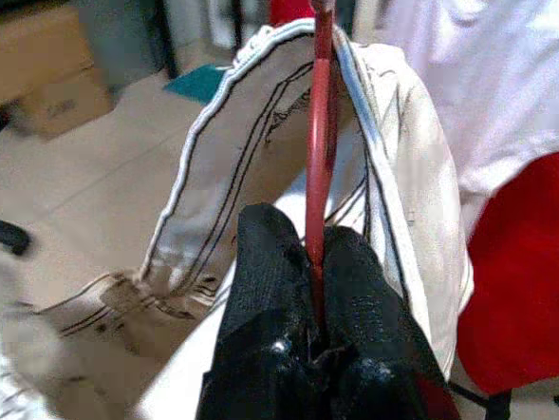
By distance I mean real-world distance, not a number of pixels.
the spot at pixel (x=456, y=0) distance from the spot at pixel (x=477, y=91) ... 116 millimetres.
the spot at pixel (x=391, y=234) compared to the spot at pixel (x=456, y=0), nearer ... The spot at pixel (x=391, y=234).
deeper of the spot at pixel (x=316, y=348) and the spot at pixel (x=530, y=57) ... The spot at pixel (x=530, y=57).
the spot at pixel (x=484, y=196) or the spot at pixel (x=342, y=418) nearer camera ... The spot at pixel (x=342, y=418).
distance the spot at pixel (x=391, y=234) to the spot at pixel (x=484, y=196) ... 470 millimetres.
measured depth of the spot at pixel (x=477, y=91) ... 456 millimetres.
